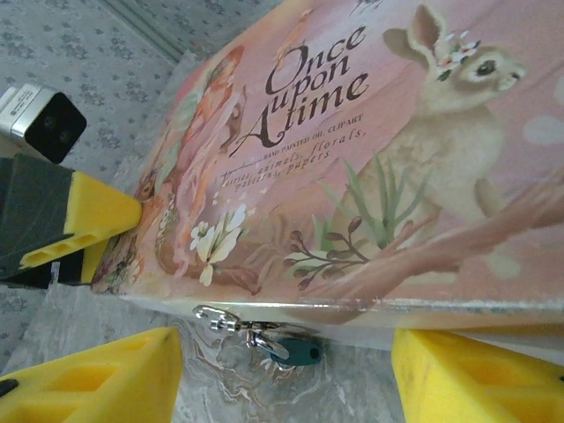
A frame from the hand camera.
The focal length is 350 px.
For the small silver padlock near (260, 337) versus pixel (352, 226), the deeper object is the small silver padlock near (260, 337).
For pixel (371, 322) versus the teal-headed key near (301, 353), the deeper object is the teal-headed key near (301, 353).
For pixel (404, 315) versus pixel (116, 207), the deeper object is pixel (116, 207).
For pixel (158, 141) versus pixel (338, 247), the deeper object is pixel (158, 141).
Measured from the camera, pixel (142, 397) is 7.1 centimeters away.
Taking depth into account, the small silver padlock near (260, 337) and the teal-headed key near (301, 353) are 2.4 centimeters apart.
The distance of pixel (352, 226) from pixel (338, 247) is about 0.6 centimeters.
A string stretched from pixel (116, 207) to pixel (142, 397) would measure 14.0 centimeters.
